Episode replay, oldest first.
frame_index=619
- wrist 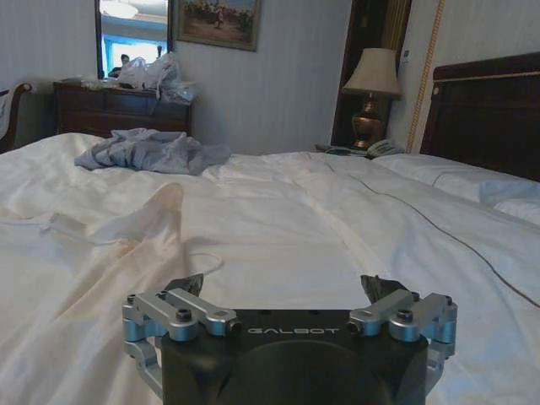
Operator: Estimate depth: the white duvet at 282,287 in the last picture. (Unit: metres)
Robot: around 0.500 m
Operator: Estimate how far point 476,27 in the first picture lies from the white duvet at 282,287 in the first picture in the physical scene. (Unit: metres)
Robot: around 2.029 m
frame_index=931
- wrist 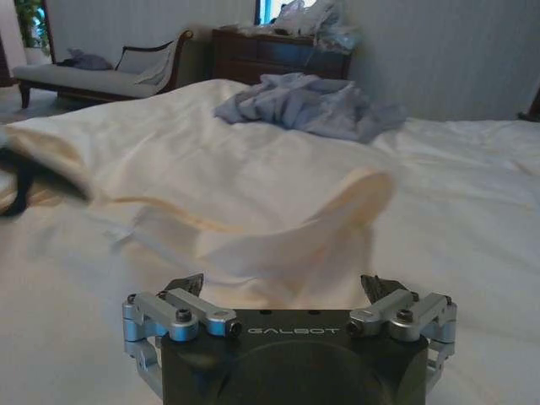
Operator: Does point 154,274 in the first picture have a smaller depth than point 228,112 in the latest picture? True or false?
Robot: true
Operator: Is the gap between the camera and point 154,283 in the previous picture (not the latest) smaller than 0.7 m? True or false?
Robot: true
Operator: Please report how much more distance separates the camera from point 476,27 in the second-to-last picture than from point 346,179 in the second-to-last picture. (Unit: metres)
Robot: around 0.741 m
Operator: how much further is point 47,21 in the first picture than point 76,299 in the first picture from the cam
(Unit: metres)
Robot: around 2.665 m
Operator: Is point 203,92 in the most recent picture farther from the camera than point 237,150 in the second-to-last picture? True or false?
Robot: false
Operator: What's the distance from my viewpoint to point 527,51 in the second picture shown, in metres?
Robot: around 2.664 m
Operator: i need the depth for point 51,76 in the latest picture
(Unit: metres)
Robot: around 3.036 m
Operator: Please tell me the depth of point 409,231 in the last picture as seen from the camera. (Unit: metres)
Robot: around 0.406 m
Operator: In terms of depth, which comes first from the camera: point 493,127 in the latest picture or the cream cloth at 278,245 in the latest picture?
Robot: the cream cloth at 278,245 in the latest picture
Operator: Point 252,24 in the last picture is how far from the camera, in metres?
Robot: around 2.936 m
